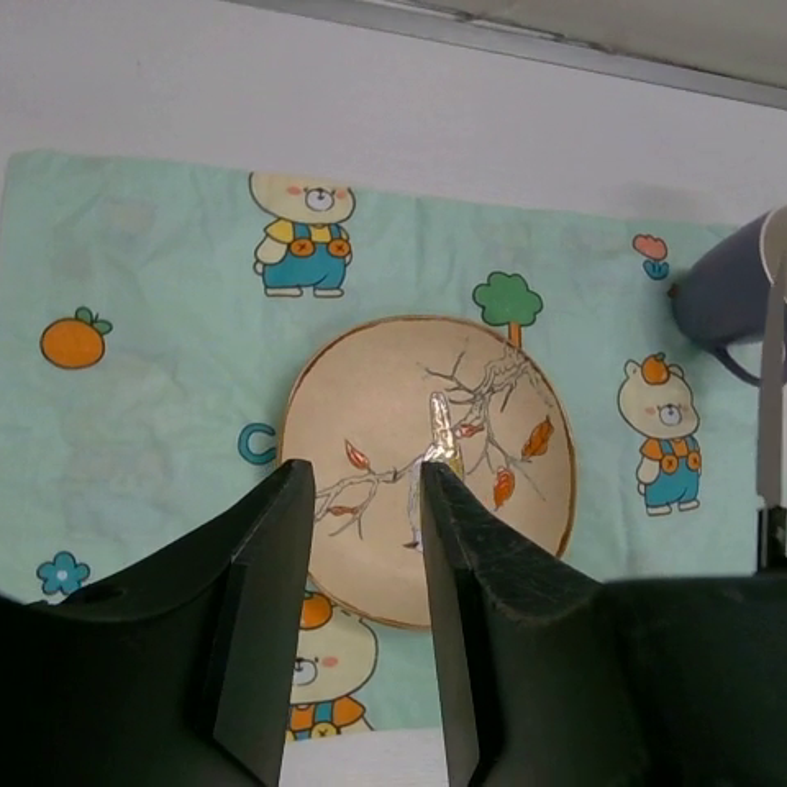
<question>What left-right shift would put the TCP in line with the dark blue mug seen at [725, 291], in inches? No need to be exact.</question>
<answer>Right by 9 inches</answer>
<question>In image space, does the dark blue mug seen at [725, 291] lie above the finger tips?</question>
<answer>Yes</answer>
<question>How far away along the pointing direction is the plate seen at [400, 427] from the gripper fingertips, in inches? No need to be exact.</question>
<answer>About 7 inches</answer>
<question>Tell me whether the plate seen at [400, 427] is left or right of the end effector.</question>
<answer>Right</answer>
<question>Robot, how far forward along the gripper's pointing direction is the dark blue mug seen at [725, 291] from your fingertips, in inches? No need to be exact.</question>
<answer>About 10 inches</answer>
